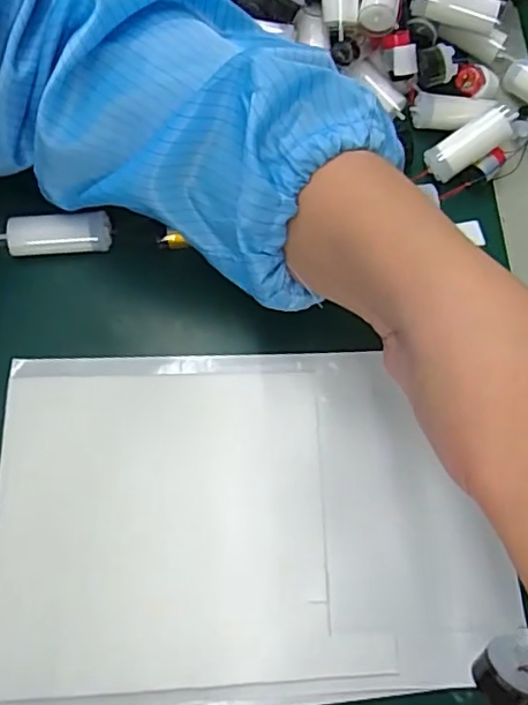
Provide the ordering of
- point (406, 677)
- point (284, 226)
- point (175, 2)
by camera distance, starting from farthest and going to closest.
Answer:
point (406, 677)
point (175, 2)
point (284, 226)

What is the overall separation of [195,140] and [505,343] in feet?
0.443

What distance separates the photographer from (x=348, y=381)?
32.9cm

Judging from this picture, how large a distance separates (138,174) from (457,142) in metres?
0.189

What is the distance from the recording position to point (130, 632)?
0.305 metres

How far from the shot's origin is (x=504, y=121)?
1.110ft

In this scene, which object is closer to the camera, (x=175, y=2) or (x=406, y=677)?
(x=175, y=2)

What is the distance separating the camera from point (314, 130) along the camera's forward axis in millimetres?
225

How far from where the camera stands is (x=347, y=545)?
31.3 centimetres

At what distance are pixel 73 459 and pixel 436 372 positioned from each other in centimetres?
19.4

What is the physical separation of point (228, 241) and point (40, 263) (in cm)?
11.8

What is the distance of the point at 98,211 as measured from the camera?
1.088 feet

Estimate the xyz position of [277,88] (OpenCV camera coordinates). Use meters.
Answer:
(0.004, -0.092, 0.217)

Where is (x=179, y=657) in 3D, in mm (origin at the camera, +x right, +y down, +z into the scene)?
(-36, 130, 302)

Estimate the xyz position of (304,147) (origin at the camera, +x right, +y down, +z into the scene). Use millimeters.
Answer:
(14, -73, 223)

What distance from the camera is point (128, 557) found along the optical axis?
315mm

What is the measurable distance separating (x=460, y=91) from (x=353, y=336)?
6.46 inches

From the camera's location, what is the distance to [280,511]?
321 mm

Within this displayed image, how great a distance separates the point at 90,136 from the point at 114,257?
8.5cm

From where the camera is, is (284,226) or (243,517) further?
(243,517)

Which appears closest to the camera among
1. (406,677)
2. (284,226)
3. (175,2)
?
(284,226)

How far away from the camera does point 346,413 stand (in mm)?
325

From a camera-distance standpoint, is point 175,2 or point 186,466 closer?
point 175,2
